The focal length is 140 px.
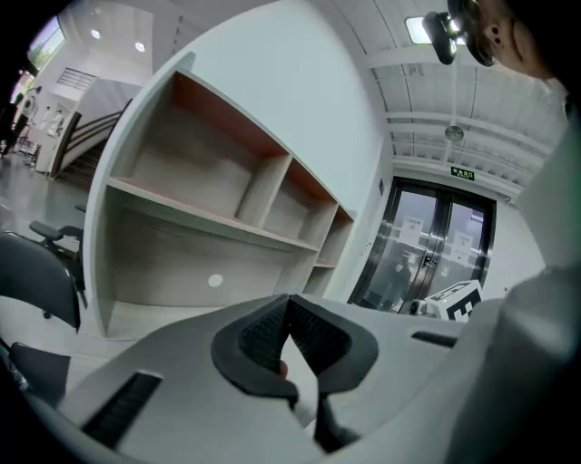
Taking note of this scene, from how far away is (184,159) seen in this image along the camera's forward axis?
261 millimetres

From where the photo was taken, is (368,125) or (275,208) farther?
(368,125)

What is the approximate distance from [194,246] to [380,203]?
7.365 ft

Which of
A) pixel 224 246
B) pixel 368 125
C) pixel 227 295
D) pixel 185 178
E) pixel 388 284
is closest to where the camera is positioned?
pixel 185 178

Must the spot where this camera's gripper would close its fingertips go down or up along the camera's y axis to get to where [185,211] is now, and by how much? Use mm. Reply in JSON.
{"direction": "up", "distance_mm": 86}

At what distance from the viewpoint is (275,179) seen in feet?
1.05

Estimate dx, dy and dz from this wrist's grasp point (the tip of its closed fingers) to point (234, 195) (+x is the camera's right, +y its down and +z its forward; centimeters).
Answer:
(-17.3, -15.9, 27.5)

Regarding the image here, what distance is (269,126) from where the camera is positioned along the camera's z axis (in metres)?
0.38

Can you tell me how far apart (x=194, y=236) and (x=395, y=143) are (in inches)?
102.62

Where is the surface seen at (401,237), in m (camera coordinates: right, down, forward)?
(1.839, 0.124, 1.883)

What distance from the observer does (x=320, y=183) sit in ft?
1.39

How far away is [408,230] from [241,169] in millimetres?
2557

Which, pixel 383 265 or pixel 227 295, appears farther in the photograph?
pixel 383 265

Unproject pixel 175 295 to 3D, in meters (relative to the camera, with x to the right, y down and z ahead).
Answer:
(-0.354, 0.204, 0.325)

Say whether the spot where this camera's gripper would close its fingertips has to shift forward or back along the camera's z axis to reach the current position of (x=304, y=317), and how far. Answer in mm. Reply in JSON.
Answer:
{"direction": "back", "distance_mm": 27}

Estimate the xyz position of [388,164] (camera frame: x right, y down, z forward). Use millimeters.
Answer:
(1436, -970, 1635)

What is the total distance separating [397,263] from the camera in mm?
1844

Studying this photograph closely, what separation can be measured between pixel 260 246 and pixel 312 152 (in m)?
0.45

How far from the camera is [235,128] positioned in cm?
26.0

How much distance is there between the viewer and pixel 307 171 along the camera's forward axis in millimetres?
375

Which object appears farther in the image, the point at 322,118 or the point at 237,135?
the point at 322,118

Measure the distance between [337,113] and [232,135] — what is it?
2.000 ft

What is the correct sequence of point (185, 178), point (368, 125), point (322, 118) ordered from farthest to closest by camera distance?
point (368, 125), point (322, 118), point (185, 178)

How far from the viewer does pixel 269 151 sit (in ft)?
1.09

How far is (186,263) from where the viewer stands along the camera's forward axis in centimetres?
33.4

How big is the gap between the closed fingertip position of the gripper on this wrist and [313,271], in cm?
72.1

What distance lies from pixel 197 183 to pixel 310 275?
2.392 ft
